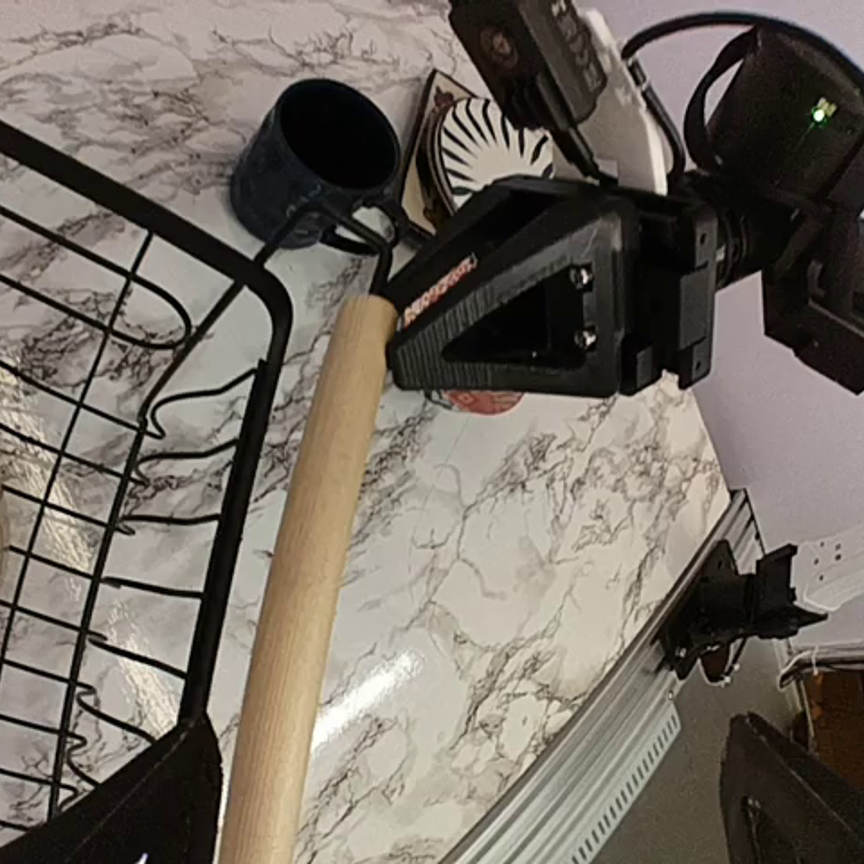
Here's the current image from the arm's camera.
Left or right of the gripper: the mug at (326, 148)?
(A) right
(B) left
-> B
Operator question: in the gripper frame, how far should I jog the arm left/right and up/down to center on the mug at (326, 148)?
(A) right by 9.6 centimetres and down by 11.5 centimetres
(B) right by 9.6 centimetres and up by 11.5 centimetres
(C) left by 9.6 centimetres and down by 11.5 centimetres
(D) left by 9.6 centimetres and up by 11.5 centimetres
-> D
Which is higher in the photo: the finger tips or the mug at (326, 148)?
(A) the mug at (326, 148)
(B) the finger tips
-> A
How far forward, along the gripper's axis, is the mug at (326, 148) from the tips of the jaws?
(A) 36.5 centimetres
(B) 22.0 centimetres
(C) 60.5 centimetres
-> A
